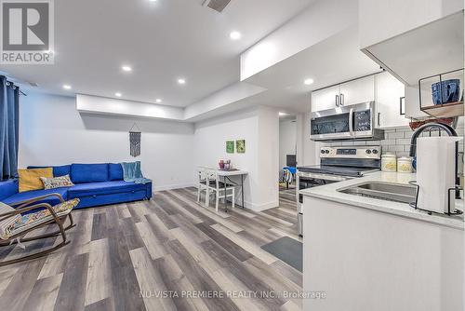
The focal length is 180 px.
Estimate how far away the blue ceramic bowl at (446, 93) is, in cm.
111.3
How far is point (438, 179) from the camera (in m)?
0.80
